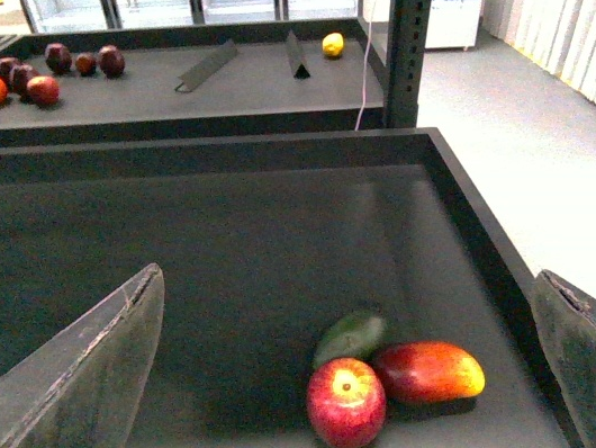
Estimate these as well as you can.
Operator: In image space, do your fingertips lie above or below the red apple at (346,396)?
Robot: above
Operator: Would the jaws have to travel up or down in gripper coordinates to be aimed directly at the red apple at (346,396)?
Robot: down
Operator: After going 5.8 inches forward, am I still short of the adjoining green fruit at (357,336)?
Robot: yep
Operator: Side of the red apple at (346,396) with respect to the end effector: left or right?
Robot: right
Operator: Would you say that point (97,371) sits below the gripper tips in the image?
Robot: yep
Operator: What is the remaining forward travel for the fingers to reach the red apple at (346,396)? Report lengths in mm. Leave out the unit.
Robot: 192
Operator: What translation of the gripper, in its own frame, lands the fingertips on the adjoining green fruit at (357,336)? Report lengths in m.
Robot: 0.044 right / 0.334 down / 0.277 forward
